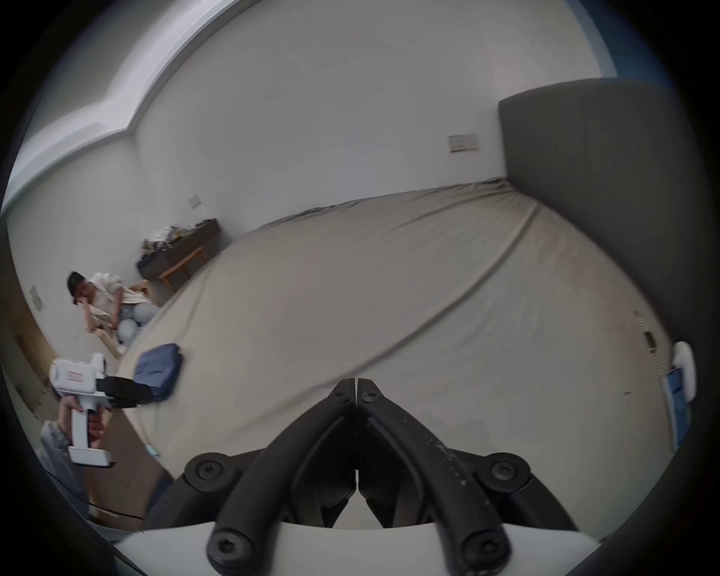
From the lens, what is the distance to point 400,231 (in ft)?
2.433

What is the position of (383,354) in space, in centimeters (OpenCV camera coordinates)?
(3.9, 11.4, 35.4)

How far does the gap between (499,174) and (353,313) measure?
127.5 centimetres

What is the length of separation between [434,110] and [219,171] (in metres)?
1.624

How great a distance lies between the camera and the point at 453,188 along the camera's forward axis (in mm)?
1067

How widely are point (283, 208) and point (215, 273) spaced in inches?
28.12

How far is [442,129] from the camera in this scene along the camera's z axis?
0.936 metres

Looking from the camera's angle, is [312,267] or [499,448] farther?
[312,267]

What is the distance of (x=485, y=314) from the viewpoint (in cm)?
35.2

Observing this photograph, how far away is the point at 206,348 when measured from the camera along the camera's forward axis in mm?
487

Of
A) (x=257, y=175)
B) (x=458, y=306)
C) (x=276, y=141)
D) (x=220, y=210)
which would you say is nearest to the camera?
(x=458, y=306)

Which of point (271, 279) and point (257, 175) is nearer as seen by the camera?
point (271, 279)

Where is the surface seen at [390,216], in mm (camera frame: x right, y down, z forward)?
(133, -316, 896)

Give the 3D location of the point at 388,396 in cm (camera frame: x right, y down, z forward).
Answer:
(4.2, 16.1, 29.0)

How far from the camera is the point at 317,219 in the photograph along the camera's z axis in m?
1.199

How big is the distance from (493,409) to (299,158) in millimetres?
1523

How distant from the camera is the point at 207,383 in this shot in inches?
15.05

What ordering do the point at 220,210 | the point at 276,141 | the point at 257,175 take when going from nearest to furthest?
the point at 276,141, the point at 257,175, the point at 220,210

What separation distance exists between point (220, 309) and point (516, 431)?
84.3 cm

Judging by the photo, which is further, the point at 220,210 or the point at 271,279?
the point at 220,210

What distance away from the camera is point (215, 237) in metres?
1.650

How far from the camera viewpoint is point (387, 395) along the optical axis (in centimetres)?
29.2

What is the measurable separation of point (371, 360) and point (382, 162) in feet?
3.910
